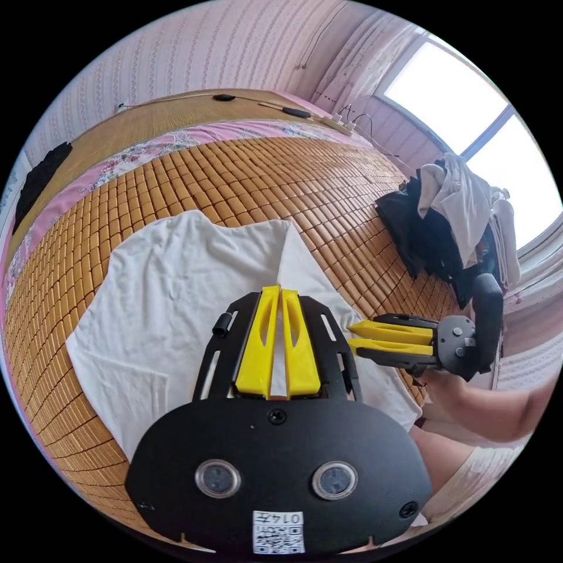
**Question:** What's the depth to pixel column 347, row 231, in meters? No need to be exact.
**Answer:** Roughly 0.34 meters from the viewpoint.

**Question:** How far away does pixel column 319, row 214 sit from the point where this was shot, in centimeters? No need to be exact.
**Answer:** The camera is 33 centimeters from pixel column 319, row 214.

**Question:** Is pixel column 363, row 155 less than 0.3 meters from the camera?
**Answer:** no

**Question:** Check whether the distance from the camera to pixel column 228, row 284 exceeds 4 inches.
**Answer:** yes

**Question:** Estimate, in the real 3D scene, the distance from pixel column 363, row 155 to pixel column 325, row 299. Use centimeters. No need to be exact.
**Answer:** 80 centimeters or so.

